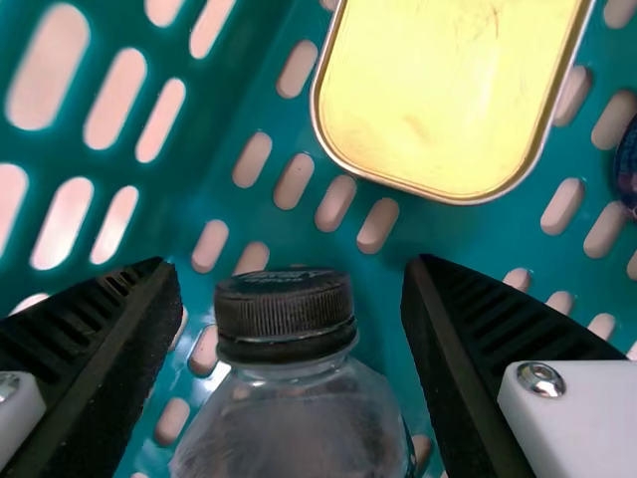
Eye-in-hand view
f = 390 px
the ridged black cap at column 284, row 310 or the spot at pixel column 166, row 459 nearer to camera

Looks like the ridged black cap at column 284, row 310.

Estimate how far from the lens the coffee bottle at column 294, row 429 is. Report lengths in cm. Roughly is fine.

9 cm from the camera.

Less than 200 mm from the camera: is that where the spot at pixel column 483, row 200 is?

yes

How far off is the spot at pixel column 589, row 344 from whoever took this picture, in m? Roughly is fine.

That's 0.08 m.

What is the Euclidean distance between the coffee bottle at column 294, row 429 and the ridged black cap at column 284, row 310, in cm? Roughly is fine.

Roughly 3 cm in a straight line.

